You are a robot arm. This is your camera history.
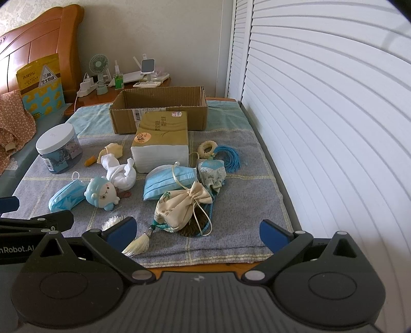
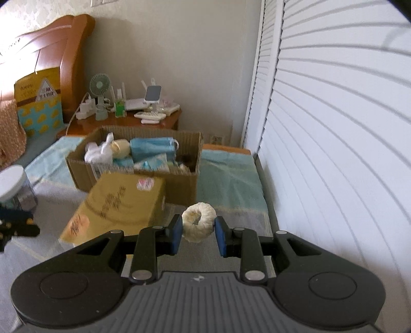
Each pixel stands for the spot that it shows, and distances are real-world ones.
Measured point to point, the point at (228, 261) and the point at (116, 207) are 14.8 centimeters apart.
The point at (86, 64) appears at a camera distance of 81.0 centimeters.
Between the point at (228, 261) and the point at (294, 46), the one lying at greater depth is the point at (294, 46).
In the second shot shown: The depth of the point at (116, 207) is 20.3 centimeters.
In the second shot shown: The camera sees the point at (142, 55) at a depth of 80.2 centimeters.
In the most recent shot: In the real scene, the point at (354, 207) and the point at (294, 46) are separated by 29.2 centimeters, point to point.
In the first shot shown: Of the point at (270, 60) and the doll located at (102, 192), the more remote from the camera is the point at (270, 60).
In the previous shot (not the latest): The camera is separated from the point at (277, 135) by 36.2 centimeters.
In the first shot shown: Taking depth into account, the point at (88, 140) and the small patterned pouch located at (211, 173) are 33.0 centimeters apart.
